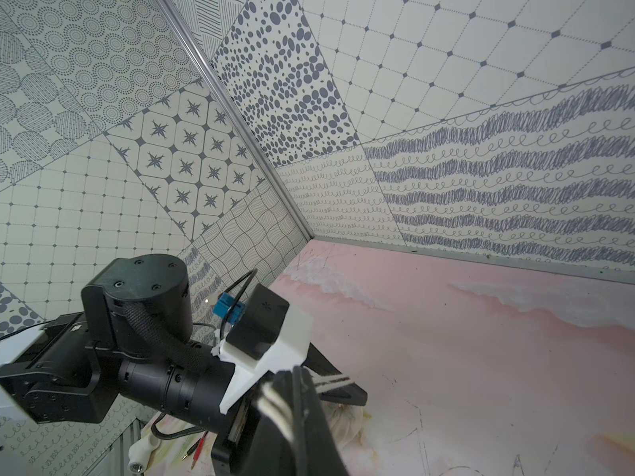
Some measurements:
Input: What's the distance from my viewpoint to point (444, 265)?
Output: 0.584 meters or so.
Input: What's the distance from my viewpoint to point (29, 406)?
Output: 0.197 meters or so.
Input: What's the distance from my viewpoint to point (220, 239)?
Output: 0.808 meters or so.
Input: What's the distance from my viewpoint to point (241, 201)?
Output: 0.844 meters or so.
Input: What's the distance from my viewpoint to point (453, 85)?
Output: 0.406 meters or so.
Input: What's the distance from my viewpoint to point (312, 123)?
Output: 0.632 meters or so.
